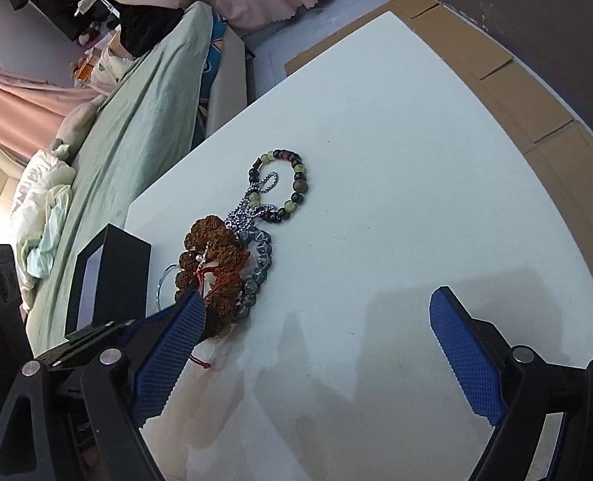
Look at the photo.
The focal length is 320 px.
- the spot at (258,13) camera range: 133.7 centimeters
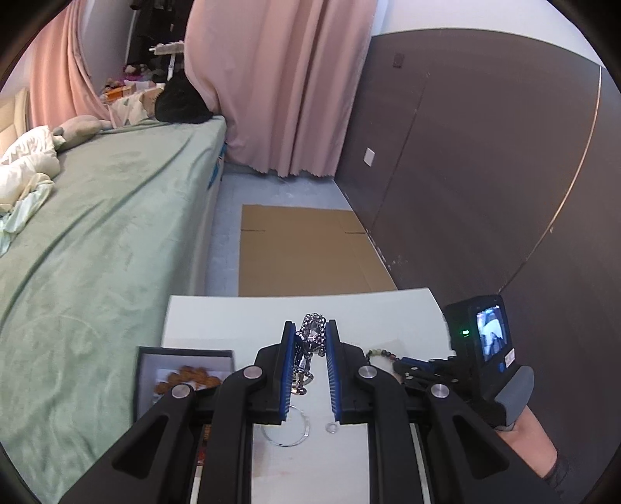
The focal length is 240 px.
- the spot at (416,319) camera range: 36.5 centimeters
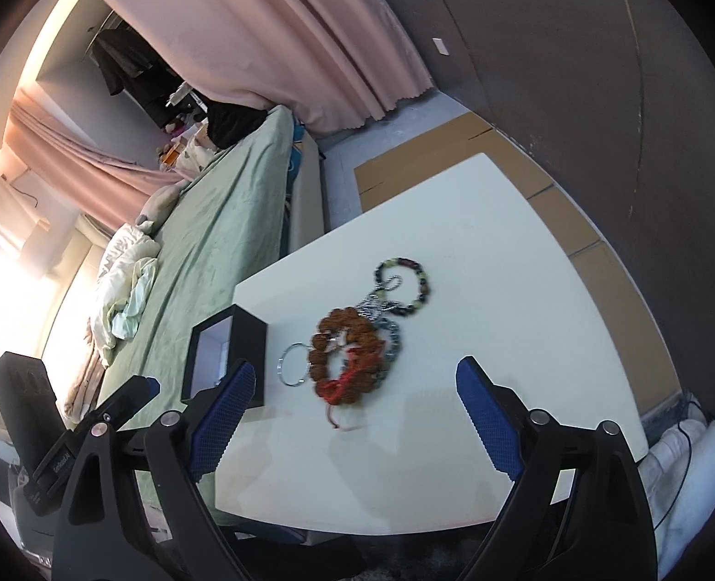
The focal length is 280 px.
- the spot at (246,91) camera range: 114.4 centimeters
